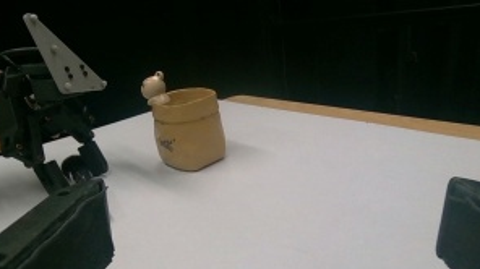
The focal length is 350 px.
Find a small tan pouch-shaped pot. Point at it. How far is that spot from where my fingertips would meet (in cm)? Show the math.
Where the fingertips would meet: at (268, 189), depth ~ 11.2 cm
Small tan pouch-shaped pot: at (190, 133), depth ~ 37.4 cm
Ahead = object depth - fingertip depth = 37.4 - 11.2 = 26.2 cm
Right of the fingertips ~ -6.2 cm
Down from the fingertips ~ -4.3 cm
Straight-line distance = sqrt(ahead**2 + right**2 + down**2) = sqrt(26.2**2 + (-6.2)**2 + (-4.3)**2) = 27.3 cm
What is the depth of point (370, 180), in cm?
32.0
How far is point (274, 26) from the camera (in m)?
1.500
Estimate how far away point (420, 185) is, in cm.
30.0
